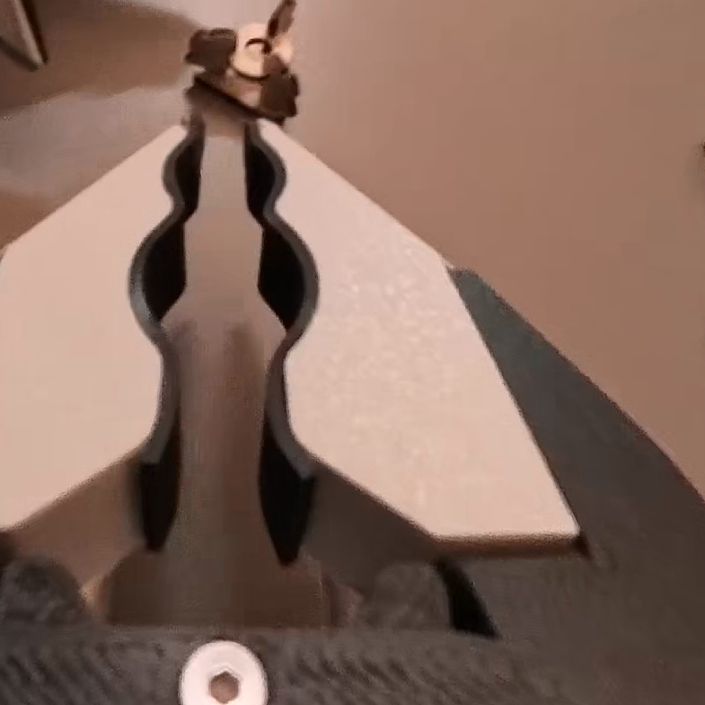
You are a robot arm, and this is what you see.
Prompt: How far is the spot at (520, 682) from me, looking through this camera?
1) 42 mm 2) 29 mm 3) 21 mm 4) 60 mm
Response: 4

Prompt: How far is the spot at (53, 623) from me, looking through this camera?
1) 223 mm 2) 59 mm 3) 115 mm 4) 31 mm
Response: 2

Prompt: How far is the spot at (52, 371) from me, looking through this camera?
1) 36 mm 2) 77 mm
Response: 2

Prompt: How far is the spot at (466, 151) from me, looking through this camera?
1) 337 mm 2) 199 mm 3) 117 mm 4) 572 mm
Response: 2

Prompt: How far is the spot at (576, 659) from me, looking through this camera?
1) 32 mm 2) 66 mm
Response: 2

Prompt: How far is the spot at (101, 256) from me, looking through this camera?
1) 221 mm 2) 343 mm 3) 91 mm 4) 142 mm
Response: 3

Prompt: How much distance separates the camera from the spot at (70, 475)?
1) 69 mm 2) 32 mm 3) 47 mm 4) 100 mm
Response: 1

Prompt: distance the spot at (53, 623) and the spot at (576, 659)
1) 40 mm 2) 22 mm
Response: 1

